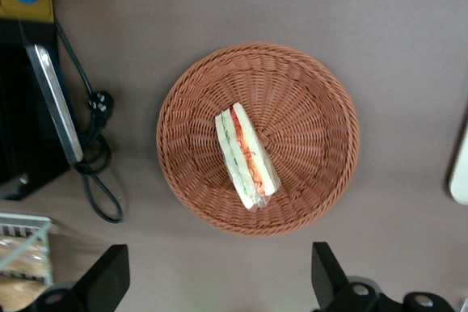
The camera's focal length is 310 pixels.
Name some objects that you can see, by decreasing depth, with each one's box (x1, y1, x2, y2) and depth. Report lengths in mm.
1. white plastic basket: [0, 213, 53, 286], 548 mm
2. brown wicker basket: [157, 43, 360, 236], 482 mm
3. wrapped sandwich: [215, 103, 280, 211], 407 mm

